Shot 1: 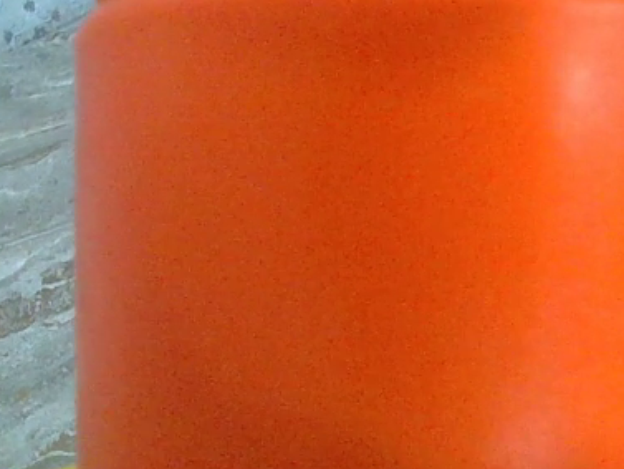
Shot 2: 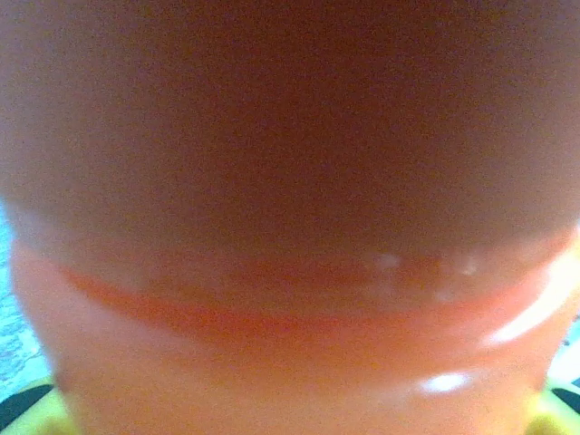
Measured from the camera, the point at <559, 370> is 36 centimetres away.
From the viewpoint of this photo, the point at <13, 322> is 39 centimetres away.
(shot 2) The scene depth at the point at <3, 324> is 38 centimetres.
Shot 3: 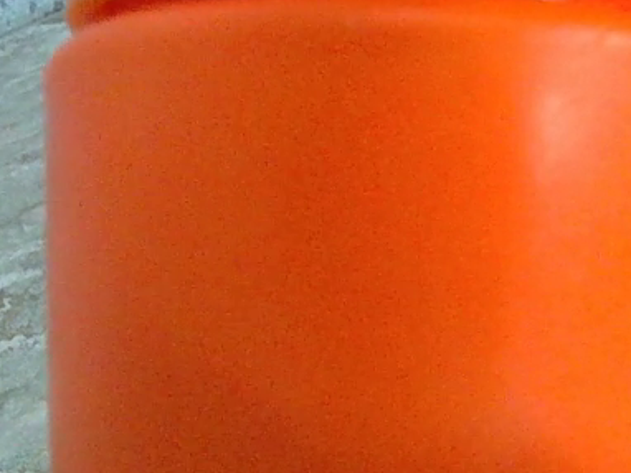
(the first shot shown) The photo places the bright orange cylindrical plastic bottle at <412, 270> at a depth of 4 centimetres.
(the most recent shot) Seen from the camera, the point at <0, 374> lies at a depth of 36 centimetres.
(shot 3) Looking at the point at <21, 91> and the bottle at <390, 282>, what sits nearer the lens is the bottle at <390, 282>.
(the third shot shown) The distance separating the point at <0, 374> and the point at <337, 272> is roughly 37 centimetres.
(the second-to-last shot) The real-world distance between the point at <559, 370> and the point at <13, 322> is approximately 59 centimetres.
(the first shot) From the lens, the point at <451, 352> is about 4 centimetres away.
